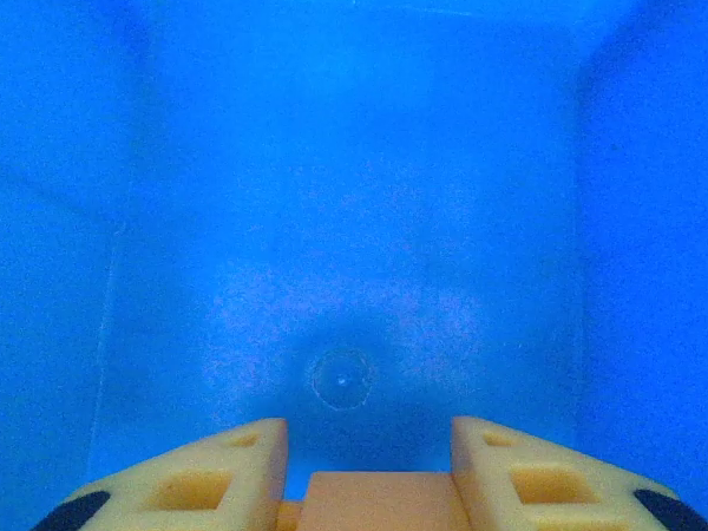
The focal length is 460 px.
How far into the scene is the surface at column 151, row 392, counting from the camera in inches? Roughly is fine.
Answer: 5
what is distance of the surface at column 57, row 20 to the camera
Measure in inches. Roughly is fine.
Answer: 4
How far off is the orange lego at column 373, row 512 from whoever took this picture in inches? Roughly is fine.
Answer: 3
